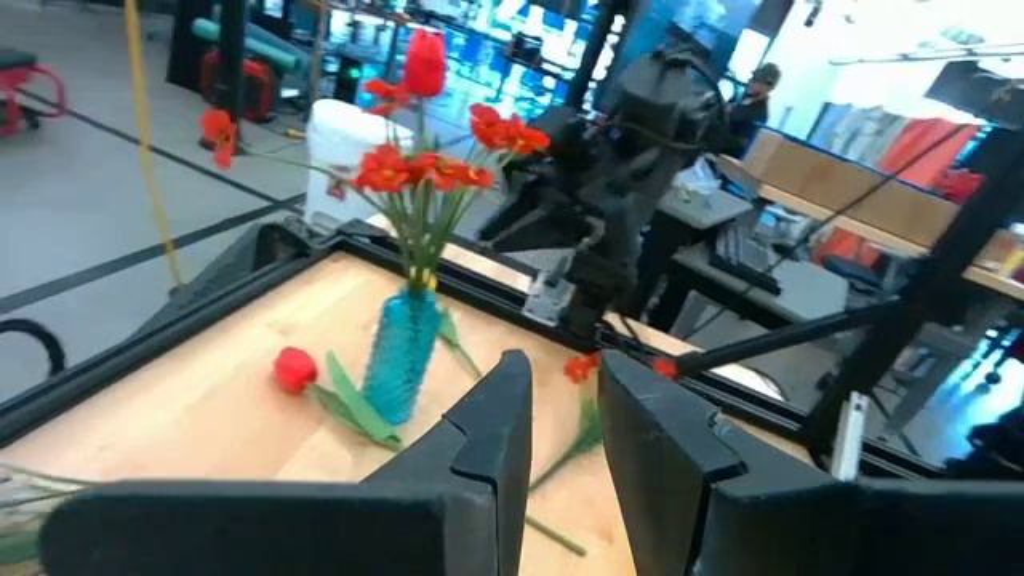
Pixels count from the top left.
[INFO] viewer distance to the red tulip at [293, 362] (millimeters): 495
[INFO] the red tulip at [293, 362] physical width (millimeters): 40
